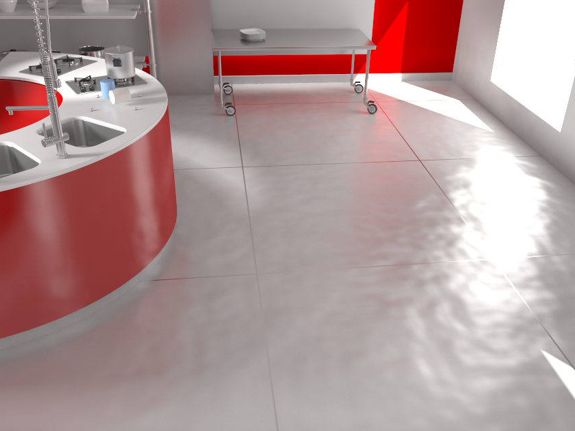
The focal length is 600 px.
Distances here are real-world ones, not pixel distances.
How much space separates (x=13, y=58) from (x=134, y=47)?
1941 millimetres

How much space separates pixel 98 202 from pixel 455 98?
462 cm

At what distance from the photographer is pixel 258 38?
5780mm

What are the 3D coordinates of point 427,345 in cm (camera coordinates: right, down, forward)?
(73, 67, 310)

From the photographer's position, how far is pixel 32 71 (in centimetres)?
410

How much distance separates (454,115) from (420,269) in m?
2.87

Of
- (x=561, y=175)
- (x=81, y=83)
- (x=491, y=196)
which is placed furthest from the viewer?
(x=561, y=175)

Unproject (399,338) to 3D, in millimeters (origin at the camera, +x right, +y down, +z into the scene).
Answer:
(588, 641, 3142)

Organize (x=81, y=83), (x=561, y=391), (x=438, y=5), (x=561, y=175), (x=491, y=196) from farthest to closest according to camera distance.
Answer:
1. (x=438, y=5)
2. (x=561, y=175)
3. (x=491, y=196)
4. (x=81, y=83)
5. (x=561, y=391)

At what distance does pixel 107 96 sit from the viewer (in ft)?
11.8

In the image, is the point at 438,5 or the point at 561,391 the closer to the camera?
the point at 561,391

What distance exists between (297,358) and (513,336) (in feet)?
3.81

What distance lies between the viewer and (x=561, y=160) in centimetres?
489

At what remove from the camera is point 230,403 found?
108 inches

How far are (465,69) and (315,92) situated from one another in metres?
1.72

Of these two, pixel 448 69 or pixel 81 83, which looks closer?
pixel 81 83

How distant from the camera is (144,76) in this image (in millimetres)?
4074

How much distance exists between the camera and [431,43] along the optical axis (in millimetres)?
6855

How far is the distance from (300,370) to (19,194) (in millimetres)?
1527

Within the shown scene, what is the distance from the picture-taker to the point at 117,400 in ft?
9.07

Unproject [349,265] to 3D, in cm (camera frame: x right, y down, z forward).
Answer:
(38, 31, 372)

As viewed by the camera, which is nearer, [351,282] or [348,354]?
[348,354]

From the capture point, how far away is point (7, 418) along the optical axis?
2.67 m
